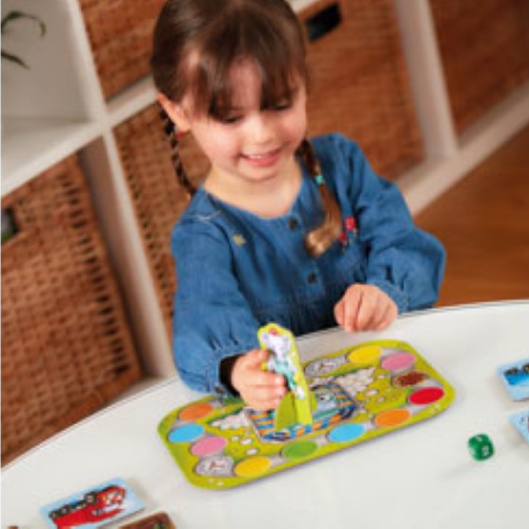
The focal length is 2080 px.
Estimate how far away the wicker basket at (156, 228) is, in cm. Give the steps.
Opposite edges: (116, 126), (169, 331)
True span: about 27.9 cm
Span in the image = sqrt((169 - 116)^2 + (331 - 126)^2) = 212 px
Depth = focal length * true span / span in the image = 2080 * 27.9 / 212 = 273.7 cm
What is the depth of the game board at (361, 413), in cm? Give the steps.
Opposite edges: (171, 457), (434, 368)
True span: about 21.2 cm
Span in the image = sqrt((434 - 171)^2 + (457 - 368)^2) = 278 px
Depth = focal length * true span / span in the image = 2080 * 21.2 / 278 = 158.6 cm
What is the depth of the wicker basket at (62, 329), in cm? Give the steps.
Opposite edges: (72, 155), (70, 424)
True span: about 33.8 cm
Span in the image = sqrt((72 - 70)^2 + (424 - 155)^2) = 269 px
Depth = focal length * true span / span in the image = 2080 * 33.8 / 269 = 261.4 cm
